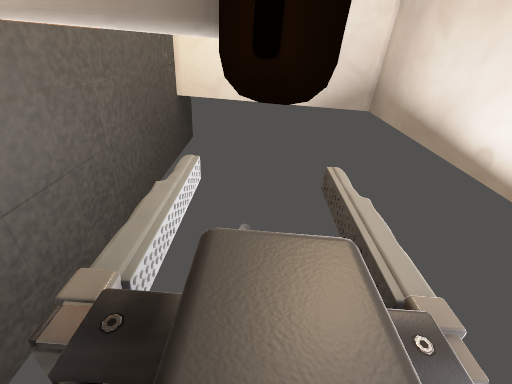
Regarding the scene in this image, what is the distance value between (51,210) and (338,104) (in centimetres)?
328.7

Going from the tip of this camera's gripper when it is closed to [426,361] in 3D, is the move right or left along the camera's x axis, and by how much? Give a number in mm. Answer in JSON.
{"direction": "right", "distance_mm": 31}

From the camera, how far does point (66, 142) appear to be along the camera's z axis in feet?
4.873

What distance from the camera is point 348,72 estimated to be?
3.254 m

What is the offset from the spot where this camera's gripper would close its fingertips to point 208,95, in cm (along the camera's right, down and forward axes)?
(-64.0, -127.9, 326.1)

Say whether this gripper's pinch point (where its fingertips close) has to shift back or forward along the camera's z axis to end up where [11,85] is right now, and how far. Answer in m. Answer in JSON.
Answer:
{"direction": "forward", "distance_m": 0.961}

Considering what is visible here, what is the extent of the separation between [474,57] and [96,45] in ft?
8.559

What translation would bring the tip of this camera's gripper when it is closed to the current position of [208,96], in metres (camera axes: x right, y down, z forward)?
(-0.641, -1.268, 3.268)

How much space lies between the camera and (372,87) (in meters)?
3.336

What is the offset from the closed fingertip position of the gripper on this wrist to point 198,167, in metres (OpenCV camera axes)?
(-0.039, -0.002, -0.011)

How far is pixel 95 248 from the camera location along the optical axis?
1852 millimetres

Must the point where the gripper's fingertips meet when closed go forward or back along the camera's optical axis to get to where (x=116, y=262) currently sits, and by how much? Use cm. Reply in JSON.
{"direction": "back", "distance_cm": 8.7}

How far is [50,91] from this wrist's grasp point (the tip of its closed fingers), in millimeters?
1677

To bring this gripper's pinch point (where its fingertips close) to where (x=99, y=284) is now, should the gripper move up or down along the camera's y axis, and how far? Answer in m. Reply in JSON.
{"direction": "down", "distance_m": 0.038}

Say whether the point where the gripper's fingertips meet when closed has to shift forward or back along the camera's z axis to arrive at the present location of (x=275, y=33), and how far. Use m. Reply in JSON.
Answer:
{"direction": "back", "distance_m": 0.096}

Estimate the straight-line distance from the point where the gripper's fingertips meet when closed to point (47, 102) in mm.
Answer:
1653

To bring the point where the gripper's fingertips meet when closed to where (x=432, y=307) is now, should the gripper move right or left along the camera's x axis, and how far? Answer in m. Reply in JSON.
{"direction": "right", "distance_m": 0.048}

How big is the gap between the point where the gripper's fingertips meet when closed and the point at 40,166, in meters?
1.603

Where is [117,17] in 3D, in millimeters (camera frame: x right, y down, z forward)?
(-33, -42, 61)

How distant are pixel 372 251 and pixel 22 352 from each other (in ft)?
6.187
